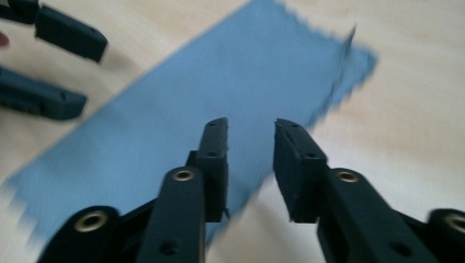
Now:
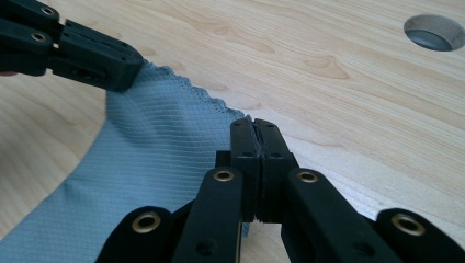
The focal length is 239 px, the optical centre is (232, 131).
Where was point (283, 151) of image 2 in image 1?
on the gripper
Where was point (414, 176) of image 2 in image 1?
out of view
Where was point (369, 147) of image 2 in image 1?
[449, 41]
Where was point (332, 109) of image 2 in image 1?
[413, 16]
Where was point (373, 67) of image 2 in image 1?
out of view
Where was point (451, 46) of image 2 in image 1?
out of view
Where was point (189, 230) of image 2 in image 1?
on the gripper
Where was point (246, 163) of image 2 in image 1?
on the gripper
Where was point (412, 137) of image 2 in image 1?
out of view
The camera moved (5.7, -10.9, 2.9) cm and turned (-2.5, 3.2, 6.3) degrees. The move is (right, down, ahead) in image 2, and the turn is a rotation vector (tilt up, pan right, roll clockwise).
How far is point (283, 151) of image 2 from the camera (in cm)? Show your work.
Match in image 1: it moves with the camera, so can't triangulate
Depth ≈ 8.0 cm
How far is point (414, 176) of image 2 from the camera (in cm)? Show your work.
Match in image 1: out of view, so can't triangulate
Depth ≈ 15.2 cm
